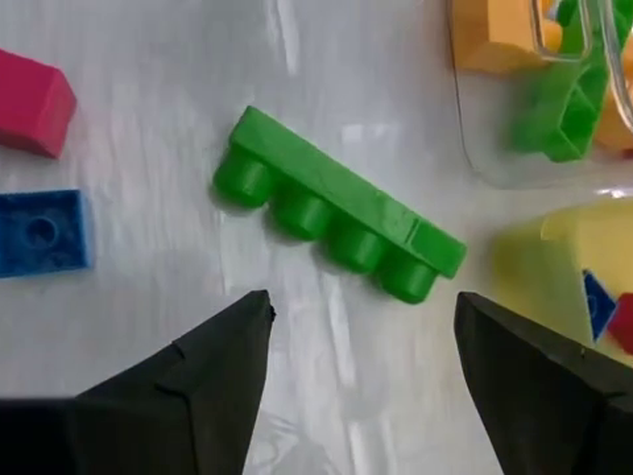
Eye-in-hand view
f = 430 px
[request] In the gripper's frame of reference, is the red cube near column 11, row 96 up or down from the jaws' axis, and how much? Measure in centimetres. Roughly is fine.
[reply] Go 5 cm up.
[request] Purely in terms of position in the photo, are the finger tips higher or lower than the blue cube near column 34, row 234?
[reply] In the photo, the finger tips appear lower than the blue cube near column 34, row 234.
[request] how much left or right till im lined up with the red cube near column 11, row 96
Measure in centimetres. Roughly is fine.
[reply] Should be 13 cm left.
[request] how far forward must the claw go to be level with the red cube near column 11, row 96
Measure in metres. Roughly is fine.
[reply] 0.07 m in the pointing direction.
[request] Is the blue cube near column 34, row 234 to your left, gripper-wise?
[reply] Yes
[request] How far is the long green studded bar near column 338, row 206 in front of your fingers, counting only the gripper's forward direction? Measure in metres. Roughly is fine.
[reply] 0.09 m or so.
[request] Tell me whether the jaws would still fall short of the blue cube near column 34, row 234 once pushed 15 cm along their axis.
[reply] No
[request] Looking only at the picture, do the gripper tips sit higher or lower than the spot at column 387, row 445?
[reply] In the picture, the gripper tips appear higher than the spot at column 387, row 445.
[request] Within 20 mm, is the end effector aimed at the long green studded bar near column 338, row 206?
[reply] Yes
